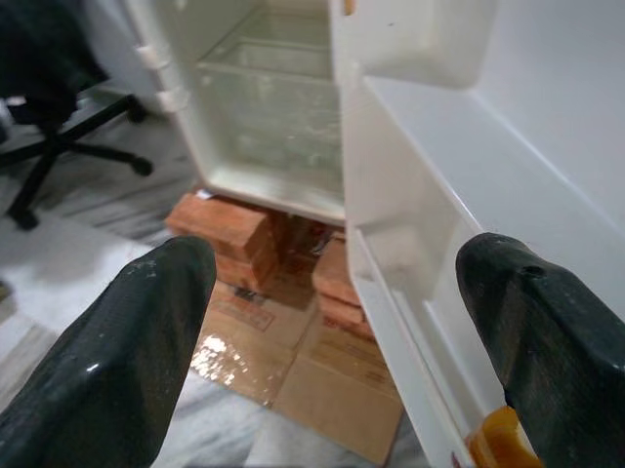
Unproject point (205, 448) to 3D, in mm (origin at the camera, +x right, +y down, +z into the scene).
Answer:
(-212, 425, 783)

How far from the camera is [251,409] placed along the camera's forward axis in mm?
819

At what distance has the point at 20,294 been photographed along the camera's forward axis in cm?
103.0

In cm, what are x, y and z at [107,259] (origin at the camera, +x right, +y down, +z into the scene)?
(-55.4, 7.2, 107.5)

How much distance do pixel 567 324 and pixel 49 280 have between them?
4.063 feet

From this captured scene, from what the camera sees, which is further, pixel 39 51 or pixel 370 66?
pixel 39 51

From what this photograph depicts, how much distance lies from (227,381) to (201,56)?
2.157 feet

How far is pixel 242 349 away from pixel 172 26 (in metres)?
0.653

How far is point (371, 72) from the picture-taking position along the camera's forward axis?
364mm

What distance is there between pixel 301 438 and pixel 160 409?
798 millimetres

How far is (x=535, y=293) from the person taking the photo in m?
0.069

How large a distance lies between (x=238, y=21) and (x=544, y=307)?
0.864 meters

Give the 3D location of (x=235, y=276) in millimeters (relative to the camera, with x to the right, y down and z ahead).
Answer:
(-183, 102, 946)

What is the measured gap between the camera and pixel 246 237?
844 mm

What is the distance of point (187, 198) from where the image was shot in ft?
3.054

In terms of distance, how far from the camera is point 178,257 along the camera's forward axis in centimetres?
8.2

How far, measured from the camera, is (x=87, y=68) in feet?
3.241

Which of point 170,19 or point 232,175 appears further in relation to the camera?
point 232,175

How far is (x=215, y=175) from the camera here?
87.0 cm

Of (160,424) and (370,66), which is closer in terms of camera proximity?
(160,424)

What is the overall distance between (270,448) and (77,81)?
95.3cm

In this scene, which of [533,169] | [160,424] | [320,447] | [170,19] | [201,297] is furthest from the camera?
[320,447]

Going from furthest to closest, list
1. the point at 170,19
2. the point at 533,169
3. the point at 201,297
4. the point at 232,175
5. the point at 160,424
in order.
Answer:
the point at 232,175 → the point at 170,19 → the point at 533,169 → the point at 201,297 → the point at 160,424
